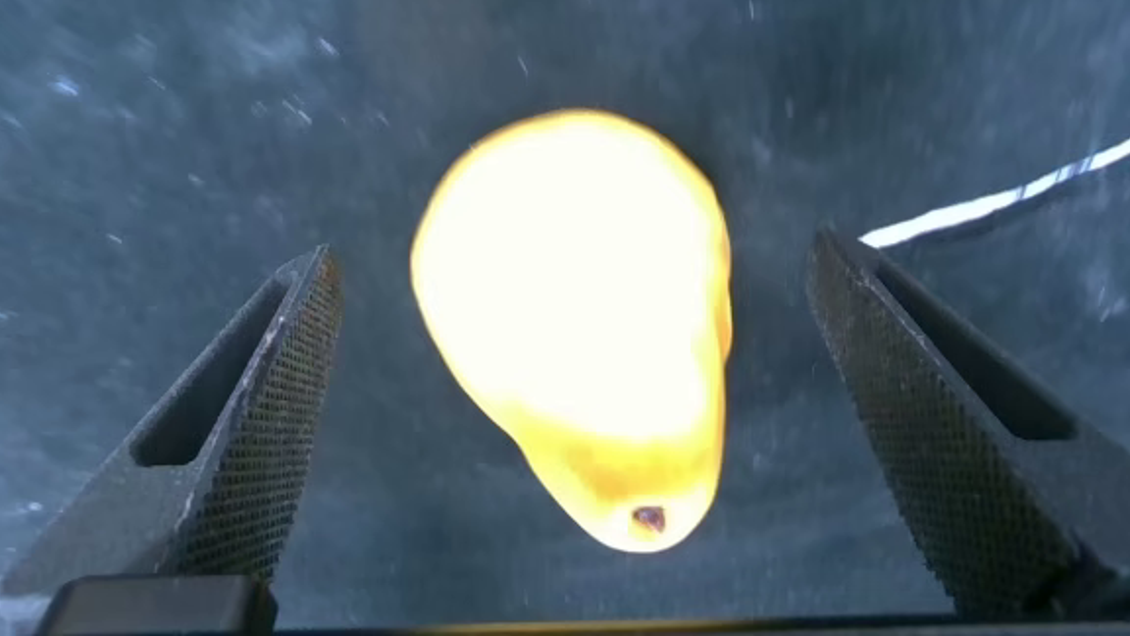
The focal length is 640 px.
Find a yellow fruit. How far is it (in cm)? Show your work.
Position in the image: (569, 246)
Opposite edges: (473, 150), (721, 449)
Span in the image = sqrt((721 - 473)**2 + (449 - 150)**2) = 388 px
Physical span ~ 7.1 cm
Depth = focal length * physical span / span in the image = 640 * 7.1 / 388 = 11.7 cm
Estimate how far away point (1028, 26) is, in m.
0.14
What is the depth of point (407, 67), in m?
0.15
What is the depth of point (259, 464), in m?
0.09
